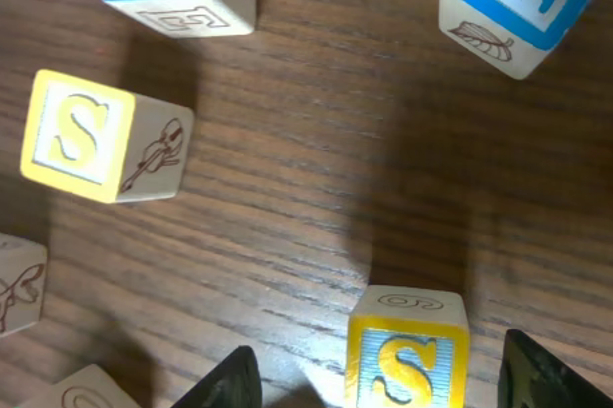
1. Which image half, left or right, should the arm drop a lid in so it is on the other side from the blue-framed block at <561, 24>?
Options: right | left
left
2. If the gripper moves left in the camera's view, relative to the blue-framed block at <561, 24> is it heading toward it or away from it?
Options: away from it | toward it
away from it
